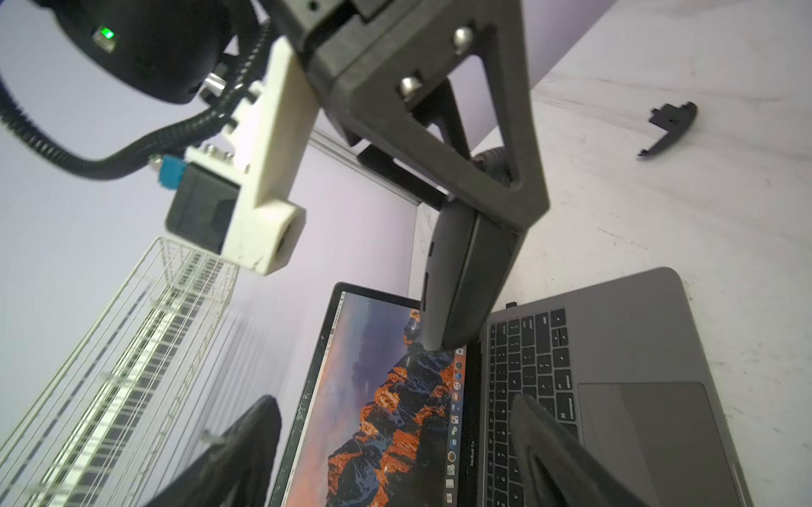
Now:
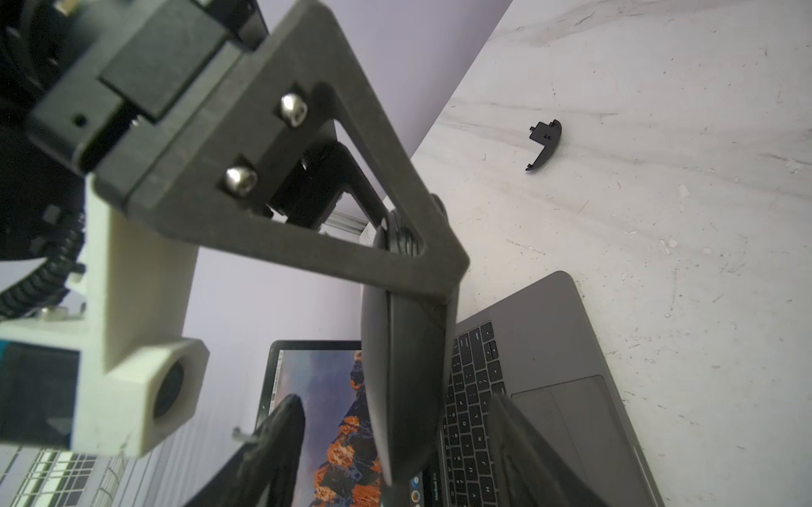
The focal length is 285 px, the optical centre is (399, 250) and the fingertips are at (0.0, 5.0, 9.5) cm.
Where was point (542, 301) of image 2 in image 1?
[636, 295]
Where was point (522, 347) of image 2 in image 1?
[599, 338]
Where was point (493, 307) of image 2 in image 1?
[568, 294]
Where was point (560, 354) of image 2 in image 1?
[649, 354]
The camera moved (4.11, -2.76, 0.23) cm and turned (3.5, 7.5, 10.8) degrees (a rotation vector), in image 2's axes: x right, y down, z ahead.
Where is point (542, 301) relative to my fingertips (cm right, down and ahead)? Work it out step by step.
In image 1: (636, 295)
Lens distortion: small
Without the rotation = (636, 295) rotated by (-3.5, -7.5, -10.8) degrees = (585, 270)
Shift in x = 585 − 542 = 43 px
Pixels from centre = 585 − 399 = 186 px
Depth = (focal length × move right − pixels from centre × move ahead) ÷ shift = (285 × 4.11 − 186 × 0.23) ÷ 43 = (1171.35 − 42.78) ÷ 43 = 1128.57 ÷ 43 = 26.2 cm
Right of the camera ≈ 13.1 cm
Down from the camera ≈ 4.4 cm
Offset = (right, down, depth) − fingertips = (13.1, 4.4, 26.2) − (0.0, 5.0, 9.5) = (13.1, -0.6, 16.7) cm
Would the fingertips close on that exact spot? no
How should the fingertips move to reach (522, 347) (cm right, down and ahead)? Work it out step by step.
In image 1: (599, 338)
Lens distortion: small
Without the rotation = (599, 338) rotated by (-3.5, -7.5, -10.8) degrees = (564, 316)
Shift in x = 564 − 522 = 42 px
Pixels from centre = 564 − 399 = 165 px
Depth = (focal length × move right − pixels from centre × move ahead) ÷ shift = (285 × 4.11 − 165 × 0.23) ÷ 42 = (1171.35 − 37.95) ÷ 42 = 1133.4 ÷ 42 = 27.0 cm
Right of the camera ≈ 11.6 cm
Down from the camera ≈ 8.6 cm
Offset = (right, down, depth) − fingertips = (11.6, 8.6, 27.0) − (0.0, 5.0, 9.5) = (11.6, 3.6, 17.5) cm
Would the fingertips close on that exact spot? no
